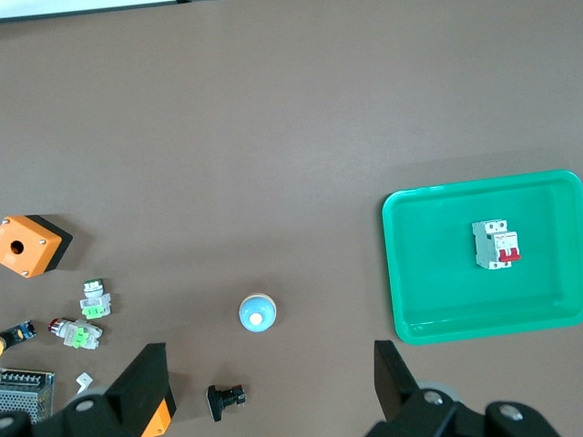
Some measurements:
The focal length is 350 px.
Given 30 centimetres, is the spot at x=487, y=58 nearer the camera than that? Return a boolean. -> False
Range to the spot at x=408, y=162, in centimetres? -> It's about 60.1 centimetres away.
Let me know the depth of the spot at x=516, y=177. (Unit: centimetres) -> Approximately 58.8 centimetres.
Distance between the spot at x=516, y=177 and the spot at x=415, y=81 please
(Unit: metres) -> It comes to 0.234 metres.
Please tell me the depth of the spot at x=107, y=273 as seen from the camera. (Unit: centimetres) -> The camera is 61.6 centimetres from the spot at x=107, y=273.
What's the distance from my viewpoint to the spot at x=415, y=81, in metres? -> Roughly 0.592 metres.
